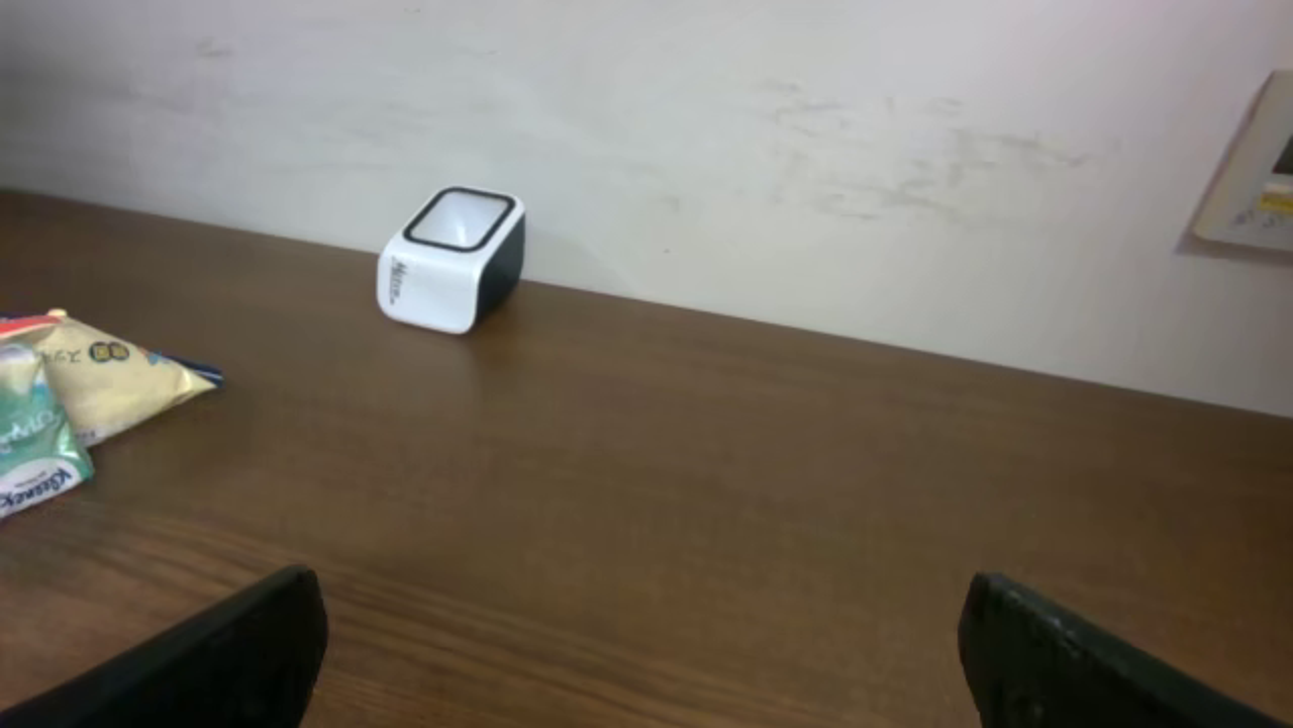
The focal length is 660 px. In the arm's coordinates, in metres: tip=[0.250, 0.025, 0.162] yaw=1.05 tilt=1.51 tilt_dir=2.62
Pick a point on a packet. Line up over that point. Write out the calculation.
Packet: pixel (47, 466)
Spot straight below the gripper: below the image
Offset right in the image ≈ -0.286 m
Offset up in the image ≈ 0.192 m
Image right, in the arm's axes = (cos(yaw), sin(yaw)) = (cos(1.05), sin(1.05)) = (0.498, 0.867)
Image up, in the arm's axes = (-sin(yaw), cos(yaw)) = (-0.867, 0.498)
Move = offset right × image right + offset up × image up = -0.286 × (0.498, 0.867) + 0.192 × (-0.867, 0.498) = (-0.309, -0.152) m
Goal = tip + move = (0.250, 0.025) + (-0.309, -0.152) = (-0.059, -0.127) m
Length of the move = √((-0.309)² + (-0.152)²) = 0.344 m
Lined up to begin with (within 0.02 m)? 0.344 ≥ 0.02, so no
